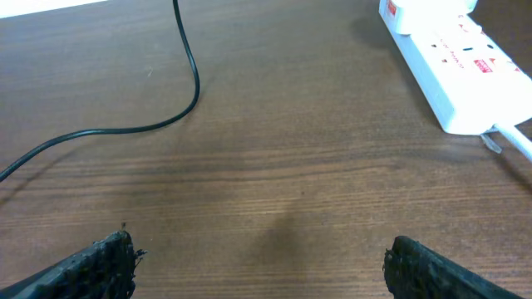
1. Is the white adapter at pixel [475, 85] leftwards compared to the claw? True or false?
false
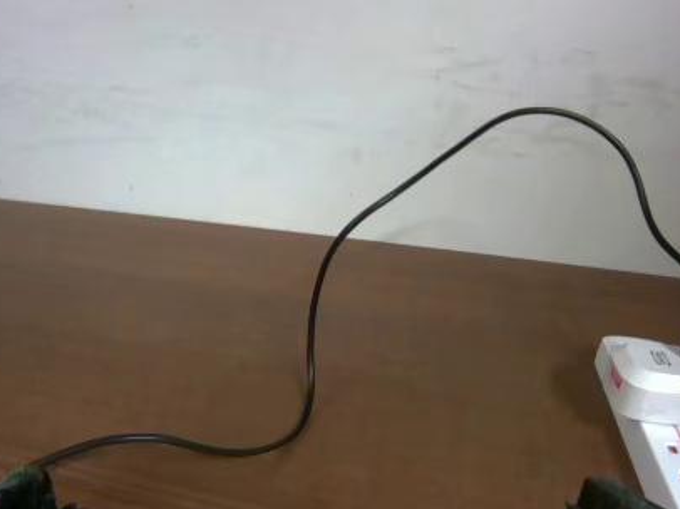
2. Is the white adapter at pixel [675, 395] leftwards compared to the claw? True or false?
false
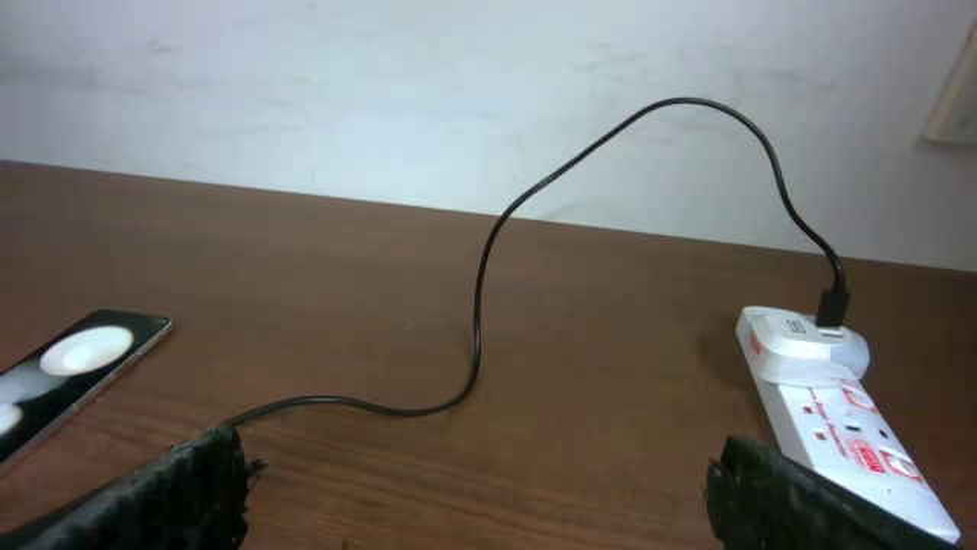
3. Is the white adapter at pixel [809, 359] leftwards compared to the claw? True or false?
false
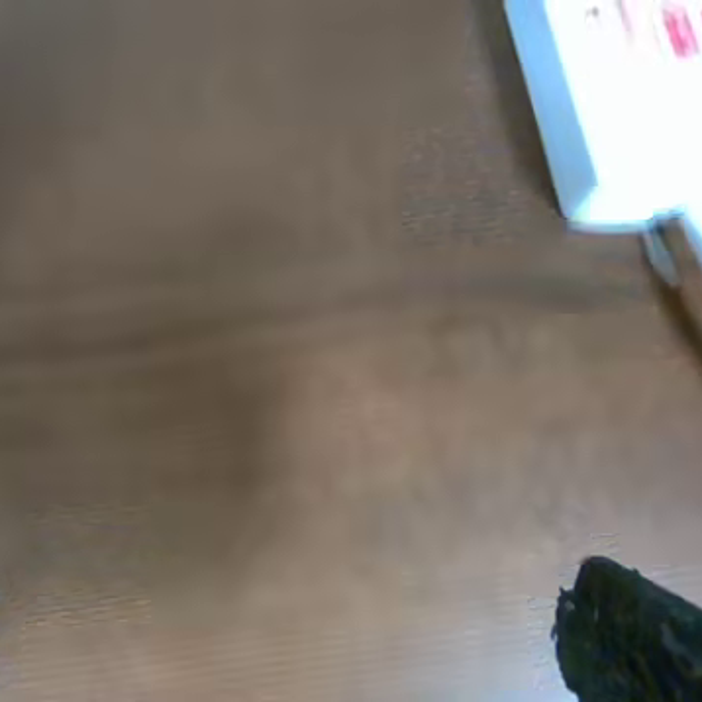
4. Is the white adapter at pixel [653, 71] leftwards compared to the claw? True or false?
false
